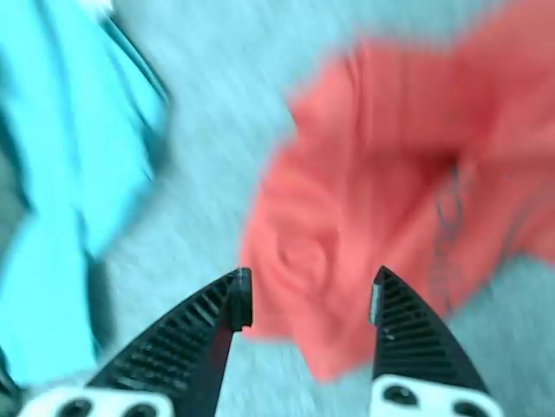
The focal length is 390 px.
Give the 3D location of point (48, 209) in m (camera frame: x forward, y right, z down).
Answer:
(0.229, -0.127, 0.003)

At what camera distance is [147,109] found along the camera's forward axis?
0.707ft

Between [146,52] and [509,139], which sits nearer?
[509,139]

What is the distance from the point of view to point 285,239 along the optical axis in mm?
221

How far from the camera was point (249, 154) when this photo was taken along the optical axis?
0.23 m

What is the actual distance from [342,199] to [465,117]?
76mm

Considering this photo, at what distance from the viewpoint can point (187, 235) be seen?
0.23 meters

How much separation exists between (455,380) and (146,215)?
191mm

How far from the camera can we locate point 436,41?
0.699 ft

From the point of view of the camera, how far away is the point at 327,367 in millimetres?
217

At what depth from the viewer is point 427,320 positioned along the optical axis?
0.325 feet

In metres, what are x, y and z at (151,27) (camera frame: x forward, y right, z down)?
(0.228, -0.068, -0.102)

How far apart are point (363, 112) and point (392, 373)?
0.498 feet

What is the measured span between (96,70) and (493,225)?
22.9 centimetres

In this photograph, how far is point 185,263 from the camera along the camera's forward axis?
0.23 m

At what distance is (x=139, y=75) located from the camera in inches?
8.48

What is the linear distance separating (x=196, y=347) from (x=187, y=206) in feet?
0.48

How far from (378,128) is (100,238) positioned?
0.17 m

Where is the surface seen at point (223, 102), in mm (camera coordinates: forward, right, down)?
(226, -26, -58)
